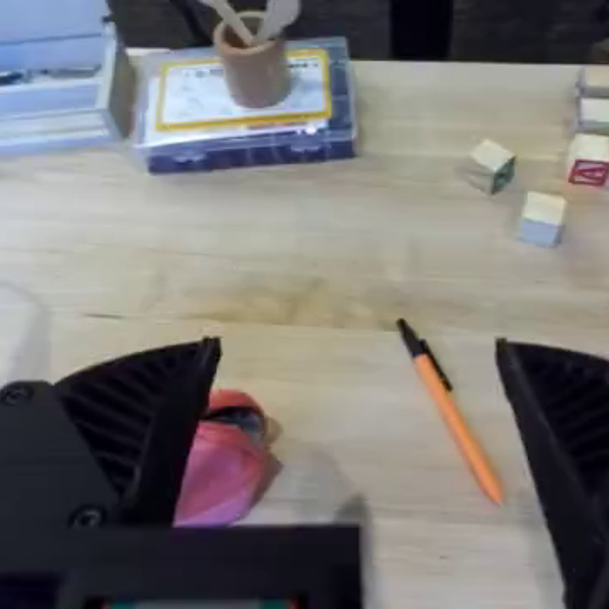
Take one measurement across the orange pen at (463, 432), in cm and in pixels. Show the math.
Actual span ≈ 14.5 cm
Edge pixels: (401, 320), (501, 501)
Span in pixels = √((501 - 401)² + (501 - 320)²) = 207 px
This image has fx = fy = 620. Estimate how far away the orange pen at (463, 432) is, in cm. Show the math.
Distance = focal length × actual span / span in pixels = 620 × 14.5 / 207 = 43.4 cm
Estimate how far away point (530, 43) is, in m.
2.043
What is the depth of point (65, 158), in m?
0.584
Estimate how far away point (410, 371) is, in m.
0.456
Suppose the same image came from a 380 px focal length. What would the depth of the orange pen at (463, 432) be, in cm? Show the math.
Distance = focal length × actual span / span in pixels = 380 × 14.5 / 207 = 26.6 cm
